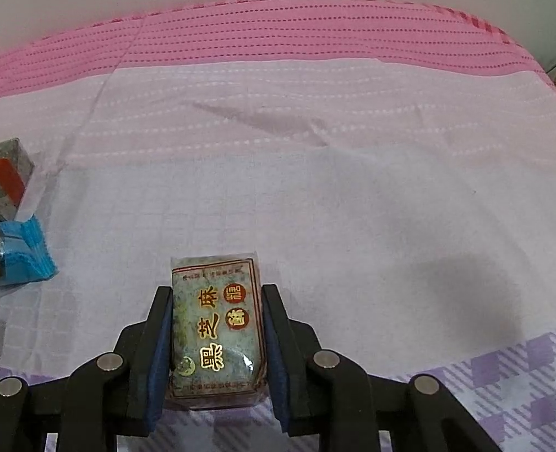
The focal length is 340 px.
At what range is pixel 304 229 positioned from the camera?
0.149 meters

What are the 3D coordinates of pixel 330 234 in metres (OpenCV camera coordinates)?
(0.023, 0.004, 0.148)

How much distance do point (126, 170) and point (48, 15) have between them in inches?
12.86

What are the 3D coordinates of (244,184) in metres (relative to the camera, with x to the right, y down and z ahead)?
(-0.016, -0.020, 0.164)

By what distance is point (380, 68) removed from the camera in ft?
0.814

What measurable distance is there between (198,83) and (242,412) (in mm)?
209

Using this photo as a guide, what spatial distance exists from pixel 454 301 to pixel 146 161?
0.168m

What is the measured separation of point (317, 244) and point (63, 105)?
0.721ft

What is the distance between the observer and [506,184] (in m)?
0.173

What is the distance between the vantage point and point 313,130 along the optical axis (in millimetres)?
191

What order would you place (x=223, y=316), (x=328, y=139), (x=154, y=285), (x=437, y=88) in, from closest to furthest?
(x=223, y=316) < (x=154, y=285) < (x=328, y=139) < (x=437, y=88)

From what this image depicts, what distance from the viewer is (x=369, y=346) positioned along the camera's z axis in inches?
4.67

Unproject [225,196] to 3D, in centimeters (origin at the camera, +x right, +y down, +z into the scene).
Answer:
(-2.5, -1.4, 16.0)

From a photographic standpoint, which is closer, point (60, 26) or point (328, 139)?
point (328, 139)

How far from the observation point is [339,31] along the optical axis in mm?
291

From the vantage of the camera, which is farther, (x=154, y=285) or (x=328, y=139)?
(x=328, y=139)

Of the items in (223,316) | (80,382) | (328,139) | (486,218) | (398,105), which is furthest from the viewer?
(398,105)

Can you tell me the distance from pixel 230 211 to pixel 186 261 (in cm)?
4.7

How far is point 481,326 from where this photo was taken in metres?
0.122

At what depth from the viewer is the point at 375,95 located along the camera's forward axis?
0.221m

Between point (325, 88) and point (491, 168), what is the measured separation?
0.410ft

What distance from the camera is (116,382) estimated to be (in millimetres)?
68
